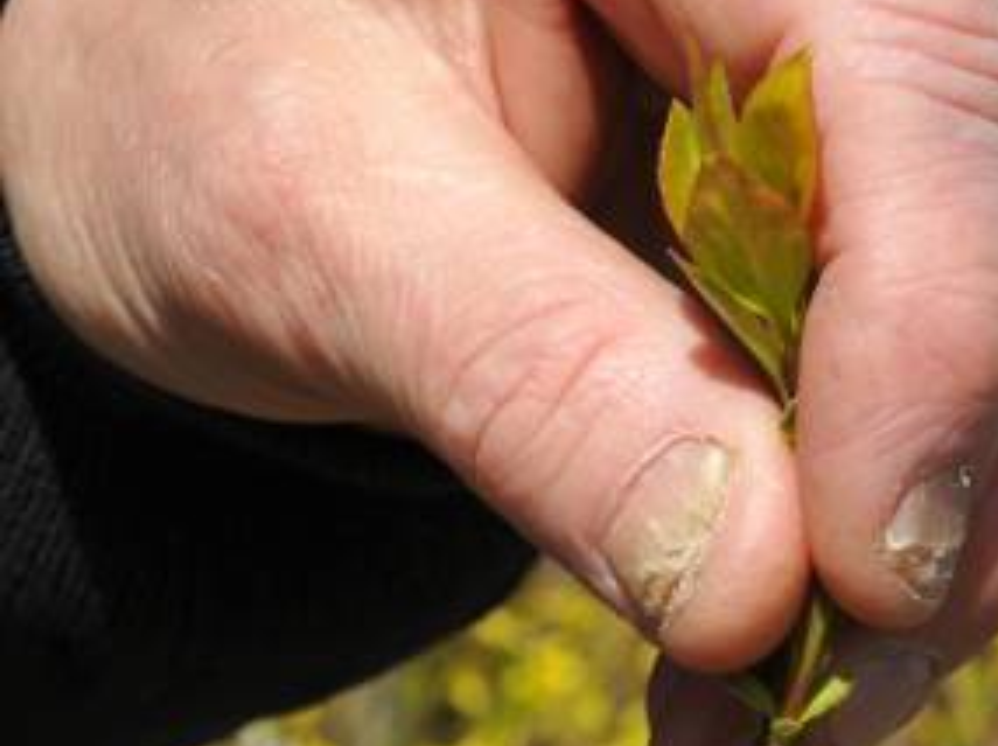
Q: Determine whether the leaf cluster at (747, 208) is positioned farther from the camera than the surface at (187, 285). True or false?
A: False
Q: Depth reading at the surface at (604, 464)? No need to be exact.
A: 18 inches
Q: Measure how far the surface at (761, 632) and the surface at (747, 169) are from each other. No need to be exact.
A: 2 inches
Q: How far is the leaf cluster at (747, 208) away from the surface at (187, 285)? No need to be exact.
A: 6 inches
